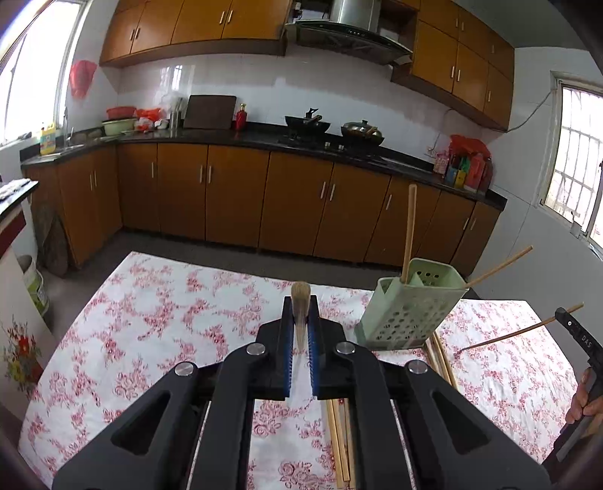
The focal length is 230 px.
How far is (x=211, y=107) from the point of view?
1.51 metres

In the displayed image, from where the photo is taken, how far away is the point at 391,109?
160.0 cm

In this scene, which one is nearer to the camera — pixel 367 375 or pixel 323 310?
pixel 367 375

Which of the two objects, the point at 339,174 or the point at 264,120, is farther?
the point at 264,120

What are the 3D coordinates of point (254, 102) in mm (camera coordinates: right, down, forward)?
(-365, -1126, 1570)

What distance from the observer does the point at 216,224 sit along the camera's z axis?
4.839 feet

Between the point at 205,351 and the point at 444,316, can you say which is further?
the point at 444,316

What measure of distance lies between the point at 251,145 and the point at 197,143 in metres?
0.34

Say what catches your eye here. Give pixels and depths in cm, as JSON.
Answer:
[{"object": "tilted green utensil holder", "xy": [411, 313], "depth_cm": 28.7}]

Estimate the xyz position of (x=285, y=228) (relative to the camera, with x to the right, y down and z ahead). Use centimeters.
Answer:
(-10.1, -10.9, 150.4)

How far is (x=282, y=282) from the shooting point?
1.419ft

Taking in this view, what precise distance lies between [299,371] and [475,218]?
1868mm

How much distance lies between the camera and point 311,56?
4.551 feet

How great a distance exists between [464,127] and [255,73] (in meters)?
1.96

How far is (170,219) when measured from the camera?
1443 mm

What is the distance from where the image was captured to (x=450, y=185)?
146.5 cm

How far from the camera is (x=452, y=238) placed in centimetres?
155.6

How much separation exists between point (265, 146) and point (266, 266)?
0.76m
